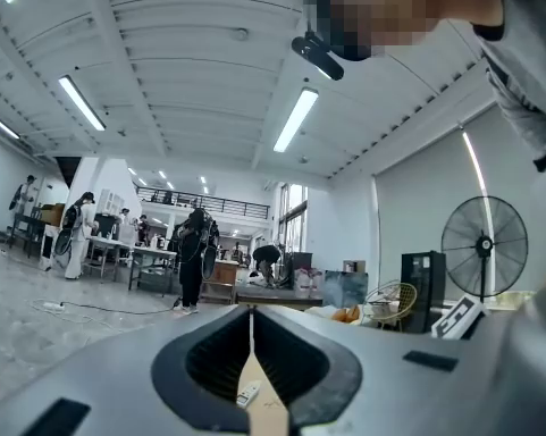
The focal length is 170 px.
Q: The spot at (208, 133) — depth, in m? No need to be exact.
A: It's about 2.67 m away.
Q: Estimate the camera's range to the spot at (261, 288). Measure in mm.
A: 3307 mm.
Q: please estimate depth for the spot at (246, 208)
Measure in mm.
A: It's about 6240 mm away.
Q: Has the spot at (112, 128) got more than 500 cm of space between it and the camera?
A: no
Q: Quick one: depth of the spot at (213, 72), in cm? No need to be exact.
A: That's 157 cm.
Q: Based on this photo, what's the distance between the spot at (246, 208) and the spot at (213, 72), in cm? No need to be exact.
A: Around 488 cm, point to point.
